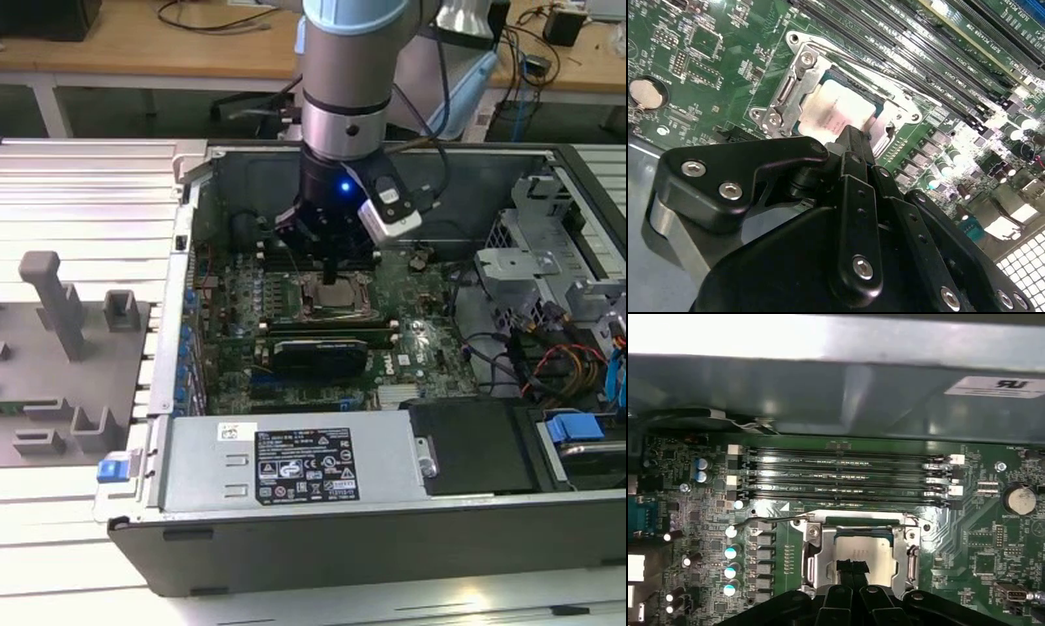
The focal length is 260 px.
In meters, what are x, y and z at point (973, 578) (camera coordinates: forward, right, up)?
(0.191, 0.103, -0.079)

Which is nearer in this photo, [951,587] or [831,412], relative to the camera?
[831,412]

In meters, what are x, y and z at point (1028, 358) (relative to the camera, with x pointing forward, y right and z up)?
(0.038, 0.028, 0.017)

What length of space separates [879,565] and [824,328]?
172 millimetres

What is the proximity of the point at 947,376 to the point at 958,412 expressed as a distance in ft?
0.145

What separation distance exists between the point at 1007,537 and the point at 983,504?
31mm

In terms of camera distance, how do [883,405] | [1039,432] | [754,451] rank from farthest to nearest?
[754,451], [1039,432], [883,405]

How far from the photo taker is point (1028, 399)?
0.088 m

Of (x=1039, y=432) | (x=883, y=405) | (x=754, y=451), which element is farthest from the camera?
(x=754, y=451)

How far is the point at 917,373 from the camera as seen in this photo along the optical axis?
7.0 cm

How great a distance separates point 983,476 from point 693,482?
0.704 ft

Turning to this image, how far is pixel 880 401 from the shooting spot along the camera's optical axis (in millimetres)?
101

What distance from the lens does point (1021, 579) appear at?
19.1cm

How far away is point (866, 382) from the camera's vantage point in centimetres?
8.2

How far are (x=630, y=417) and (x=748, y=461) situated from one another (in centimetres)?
6.9

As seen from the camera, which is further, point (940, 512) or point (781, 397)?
point (940, 512)

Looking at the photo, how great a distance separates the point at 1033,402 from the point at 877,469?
10.7 centimetres

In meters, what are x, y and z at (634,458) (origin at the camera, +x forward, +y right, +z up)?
(0.177, -0.140, 0.011)

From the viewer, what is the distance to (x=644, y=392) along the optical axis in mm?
107

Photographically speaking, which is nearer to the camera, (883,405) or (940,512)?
(883,405)

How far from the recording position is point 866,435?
0.606ft

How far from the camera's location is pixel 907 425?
143 millimetres

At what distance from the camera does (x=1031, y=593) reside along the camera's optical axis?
0.591 ft
